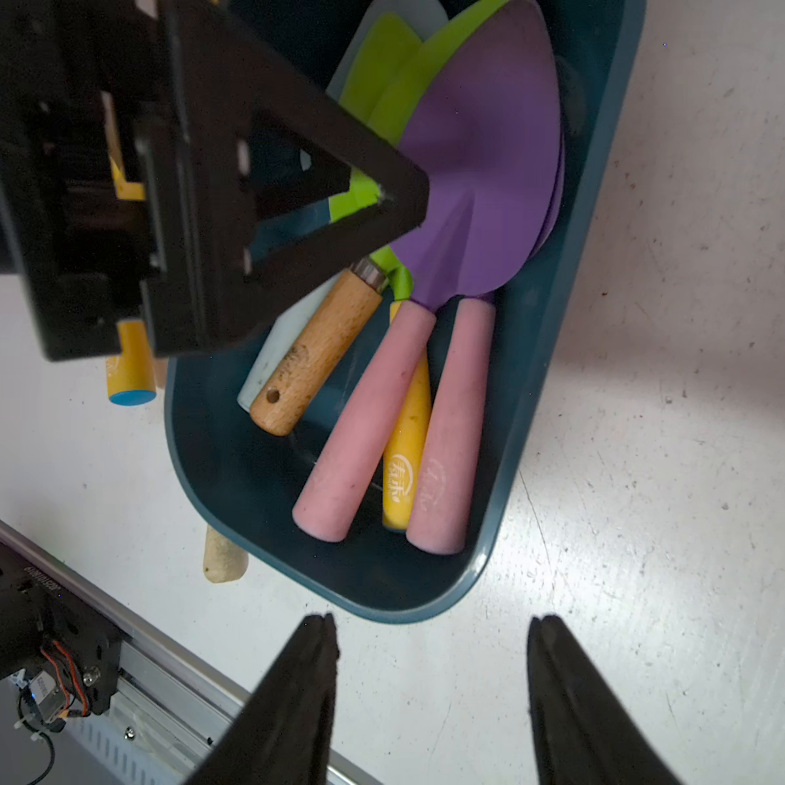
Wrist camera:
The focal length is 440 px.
Q1. If a crop mistakenly cut the part of the dark teal storage box at [241, 470] out of the photo, which half was removed, left or right?
A1. Left.

Q2. Would you disagree or agree that, from the camera's view, the pink handle at [332, 494] is not on the gripper's right?
A2. Agree.

Q3. Which way could the purple shovel at [481, 137] slide in the image and risk hitting the wooden handle at [354, 298], right or left?
A3. Left.

Q4. Pushing the purple shovel at [481, 137] in a straight line until it touches the pink handle at [332, 494]: which way does the purple shovel at [481, 137] travel in the camera's view, right or left?
A4. Left.

Q5. Which half of the photo would a careless crop have to discard to lose the part of the dark teal storage box at [241, 470], right or left?
A5. Left.

Q6. Reading the image line by line, starting at the top like a page of text, which of the purple shovel at [481, 137] or the pink handle at [332, 494] comes later?
A6. The pink handle.

